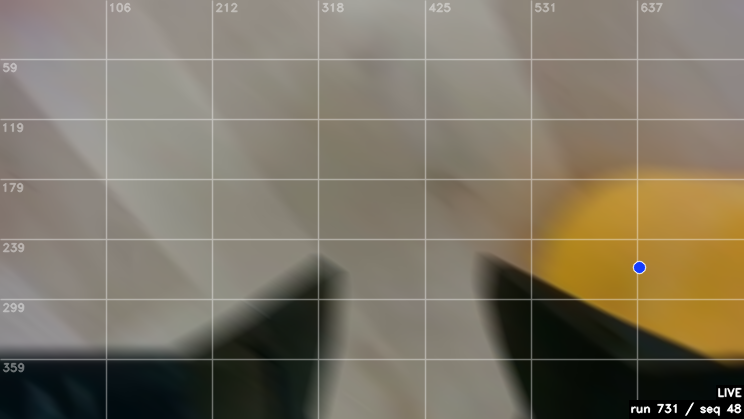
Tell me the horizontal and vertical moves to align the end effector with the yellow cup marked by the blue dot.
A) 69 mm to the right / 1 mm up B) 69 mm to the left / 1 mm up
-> A) 69 mm to the right / 1 mm up
